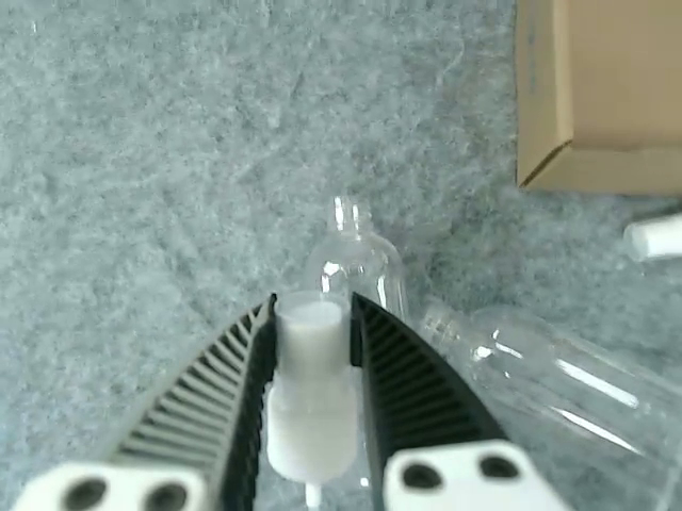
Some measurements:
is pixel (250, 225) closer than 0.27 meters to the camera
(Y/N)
Y
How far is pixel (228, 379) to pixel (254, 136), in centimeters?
It comes to 14.5 centimeters.
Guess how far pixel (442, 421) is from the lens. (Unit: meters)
It's about 0.089 meters away.
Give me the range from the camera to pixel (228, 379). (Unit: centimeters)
10.1 centimeters, roughly.
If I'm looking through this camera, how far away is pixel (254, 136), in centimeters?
The camera is 22.1 centimeters from pixel (254, 136).
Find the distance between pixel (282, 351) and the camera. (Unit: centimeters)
That's 12.5 centimeters.
